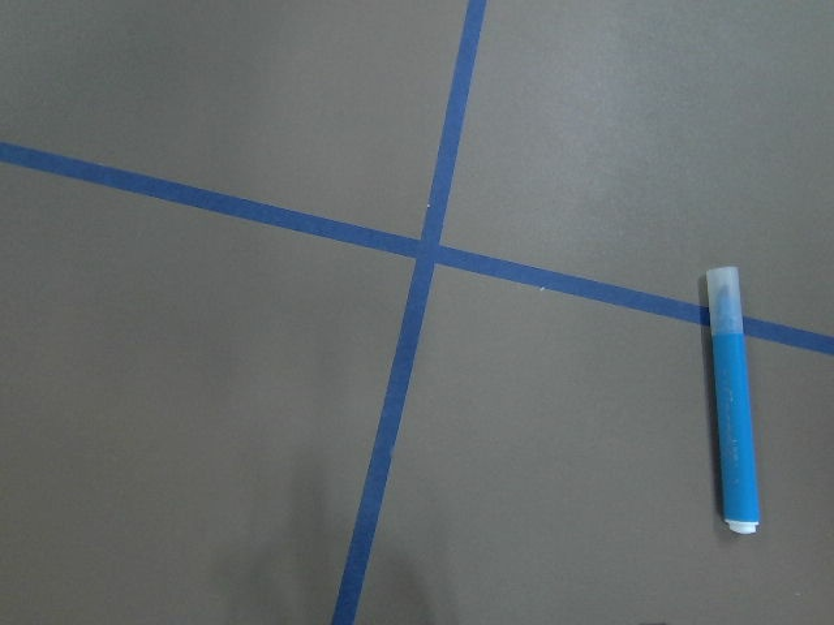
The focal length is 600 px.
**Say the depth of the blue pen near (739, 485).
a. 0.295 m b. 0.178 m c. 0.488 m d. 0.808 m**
a

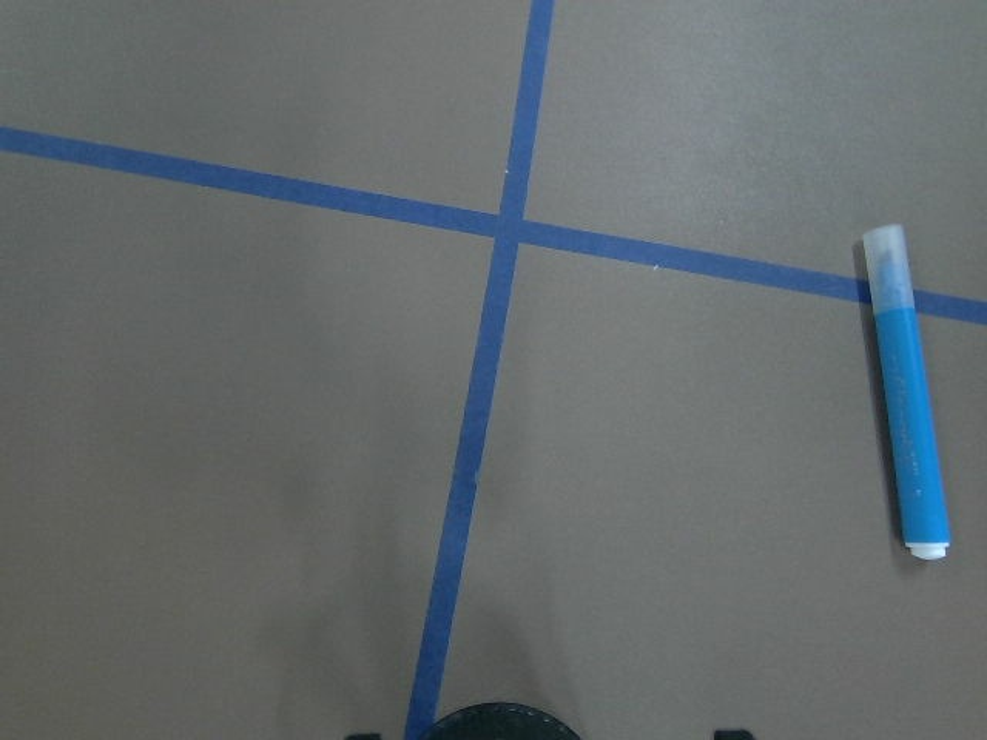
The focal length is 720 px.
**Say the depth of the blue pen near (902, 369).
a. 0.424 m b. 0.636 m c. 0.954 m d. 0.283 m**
d

